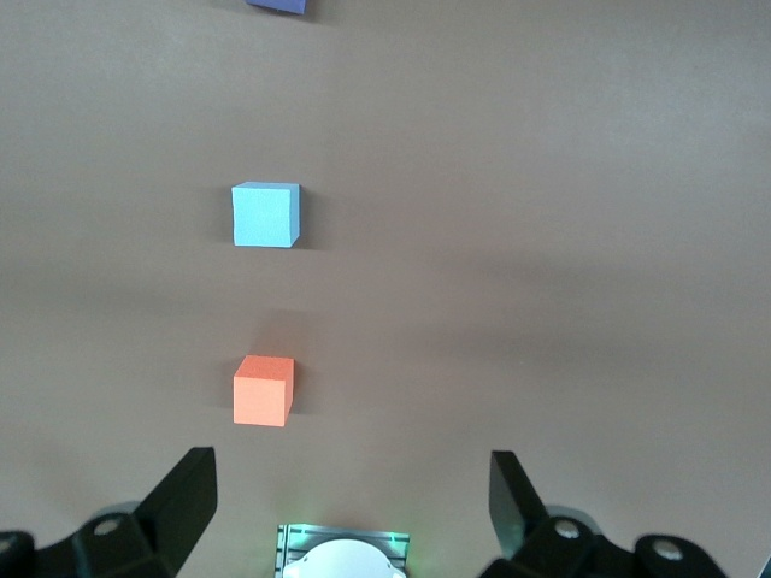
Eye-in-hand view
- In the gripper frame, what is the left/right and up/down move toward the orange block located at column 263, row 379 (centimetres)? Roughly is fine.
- Left: 13 centimetres and down: 9 centimetres
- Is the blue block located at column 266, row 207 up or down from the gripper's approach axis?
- Up
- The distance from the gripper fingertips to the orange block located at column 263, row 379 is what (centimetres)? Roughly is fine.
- About 40 centimetres
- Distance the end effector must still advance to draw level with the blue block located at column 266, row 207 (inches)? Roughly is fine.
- About 13 inches
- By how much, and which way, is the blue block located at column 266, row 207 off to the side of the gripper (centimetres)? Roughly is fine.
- Left: 11 centimetres
